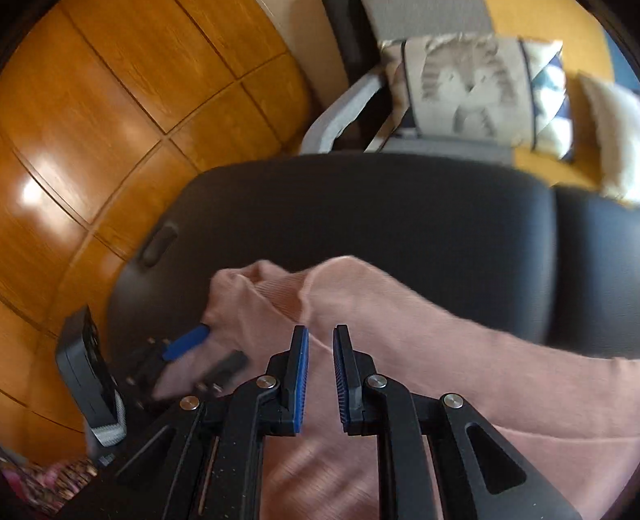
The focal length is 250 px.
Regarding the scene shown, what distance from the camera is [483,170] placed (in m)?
0.226

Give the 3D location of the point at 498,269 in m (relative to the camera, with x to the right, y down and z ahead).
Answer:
(0.148, 0.007, 0.168)

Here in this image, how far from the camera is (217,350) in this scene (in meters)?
0.220

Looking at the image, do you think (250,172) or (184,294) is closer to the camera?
(184,294)

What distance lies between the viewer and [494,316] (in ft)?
0.497

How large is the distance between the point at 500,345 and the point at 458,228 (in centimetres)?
11.8

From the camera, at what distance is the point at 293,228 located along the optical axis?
31.4 centimetres

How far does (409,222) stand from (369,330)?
0.126 m

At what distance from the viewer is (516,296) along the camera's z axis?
5.86 inches

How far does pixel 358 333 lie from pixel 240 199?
0.365 m

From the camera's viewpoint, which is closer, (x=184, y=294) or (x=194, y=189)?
(x=184, y=294)

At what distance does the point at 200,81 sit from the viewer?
2.185ft

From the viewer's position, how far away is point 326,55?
86.4cm

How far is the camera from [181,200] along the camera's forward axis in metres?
0.652

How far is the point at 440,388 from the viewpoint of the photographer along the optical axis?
12.3 centimetres

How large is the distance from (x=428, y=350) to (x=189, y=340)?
8.87 inches

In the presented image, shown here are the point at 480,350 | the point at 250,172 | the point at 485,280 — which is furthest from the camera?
the point at 250,172

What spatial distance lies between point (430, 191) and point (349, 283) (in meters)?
0.146

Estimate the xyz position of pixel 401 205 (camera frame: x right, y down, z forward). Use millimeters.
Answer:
(87, -59, 253)

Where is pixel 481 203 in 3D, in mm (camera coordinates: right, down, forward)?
(161, -57, 207)

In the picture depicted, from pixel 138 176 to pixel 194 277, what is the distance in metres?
0.543

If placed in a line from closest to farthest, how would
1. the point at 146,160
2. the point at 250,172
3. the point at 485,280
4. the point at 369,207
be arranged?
1. the point at 485,280
2. the point at 369,207
3. the point at 250,172
4. the point at 146,160

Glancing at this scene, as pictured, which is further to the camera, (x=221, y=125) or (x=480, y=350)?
(x=221, y=125)
